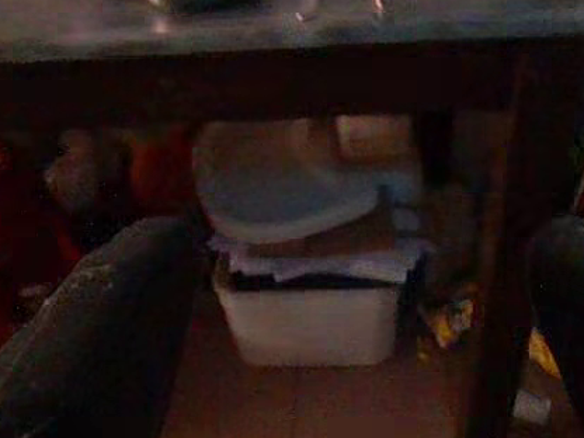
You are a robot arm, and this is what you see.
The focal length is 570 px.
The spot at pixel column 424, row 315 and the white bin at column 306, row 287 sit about 245 millimeters from each other.
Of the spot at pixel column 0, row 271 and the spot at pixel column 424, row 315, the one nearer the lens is the spot at pixel column 0, row 271.
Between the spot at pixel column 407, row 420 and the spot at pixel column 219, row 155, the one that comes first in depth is the spot at pixel column 407, row 420.
